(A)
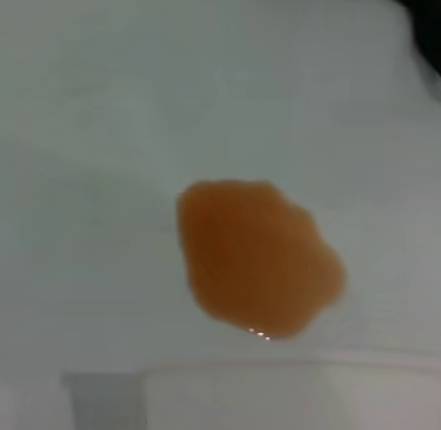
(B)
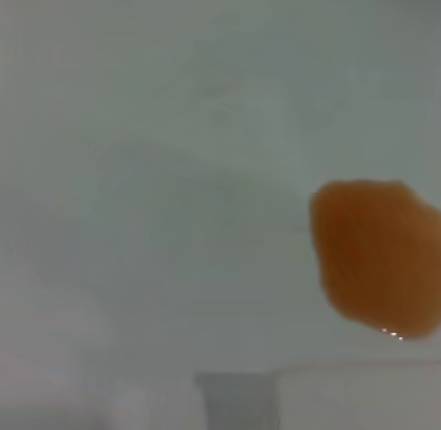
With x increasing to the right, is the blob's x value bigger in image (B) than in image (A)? Yes.
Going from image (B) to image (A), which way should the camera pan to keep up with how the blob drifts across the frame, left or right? Left.
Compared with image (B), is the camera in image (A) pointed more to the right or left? Right.
